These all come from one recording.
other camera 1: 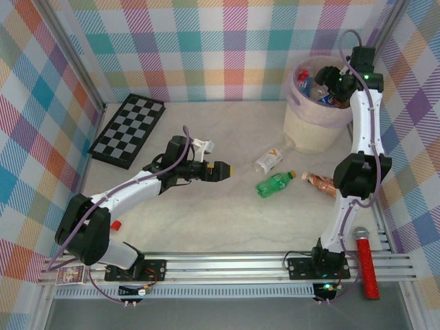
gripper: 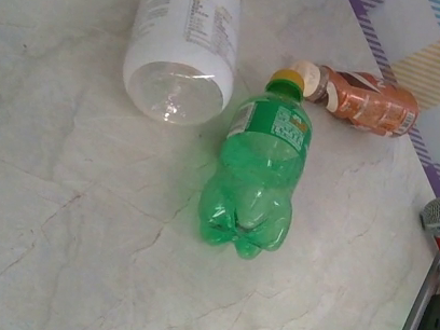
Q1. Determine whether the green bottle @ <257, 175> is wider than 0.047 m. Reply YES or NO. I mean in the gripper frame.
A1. YES

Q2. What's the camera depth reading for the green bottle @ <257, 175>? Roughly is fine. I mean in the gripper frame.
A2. roughly 0.27 m

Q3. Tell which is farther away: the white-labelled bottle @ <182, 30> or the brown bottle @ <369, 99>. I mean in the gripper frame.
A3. the brown bottle

